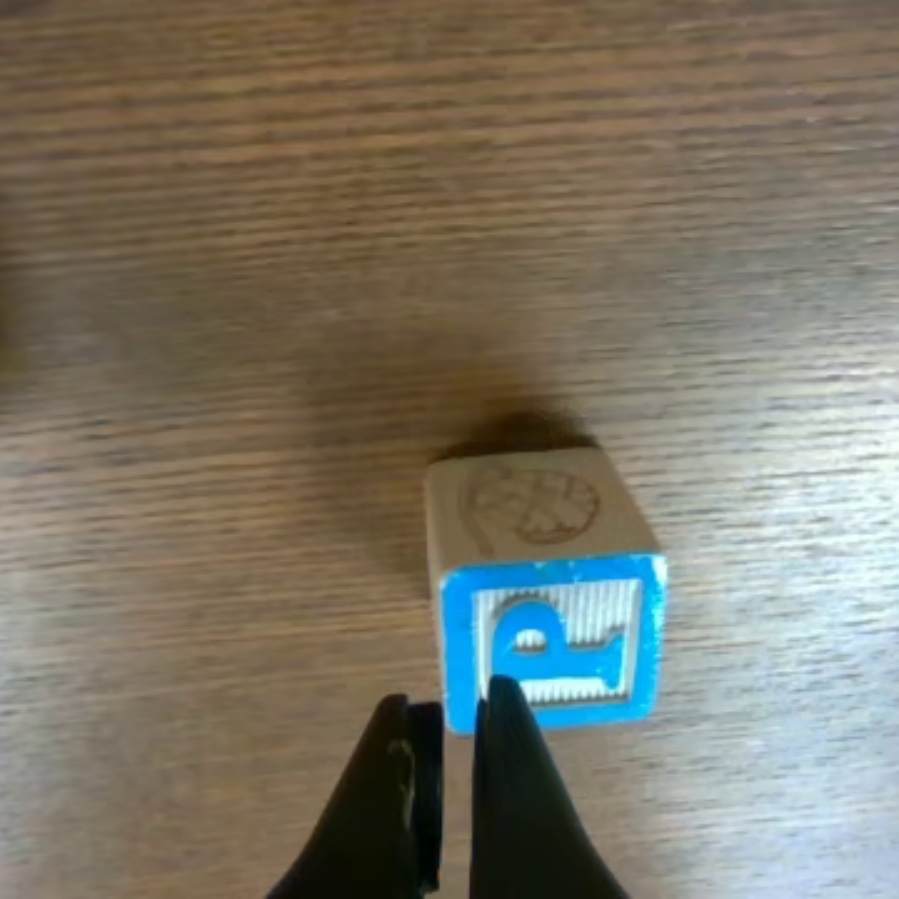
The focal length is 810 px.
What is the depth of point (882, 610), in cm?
15.1
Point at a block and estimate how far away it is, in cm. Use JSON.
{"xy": [545, 560], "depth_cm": 10.5}
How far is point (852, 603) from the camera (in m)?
0.150
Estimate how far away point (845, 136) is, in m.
0.111
